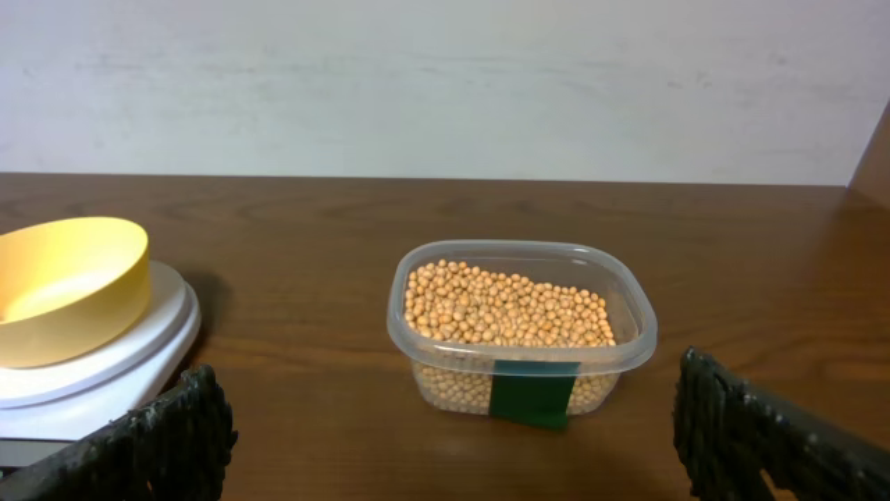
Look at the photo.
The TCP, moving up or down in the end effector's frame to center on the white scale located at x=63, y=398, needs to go 121 millimeters down.
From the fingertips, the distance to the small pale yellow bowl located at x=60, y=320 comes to 263 millimeters.
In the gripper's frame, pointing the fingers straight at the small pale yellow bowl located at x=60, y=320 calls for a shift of 213 millimeters left and 70 millimeters down.
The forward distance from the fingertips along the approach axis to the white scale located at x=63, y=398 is 131 millimeters.
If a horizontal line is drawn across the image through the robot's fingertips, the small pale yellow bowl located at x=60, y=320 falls above it.
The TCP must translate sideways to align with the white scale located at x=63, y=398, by 226 millimeters left.
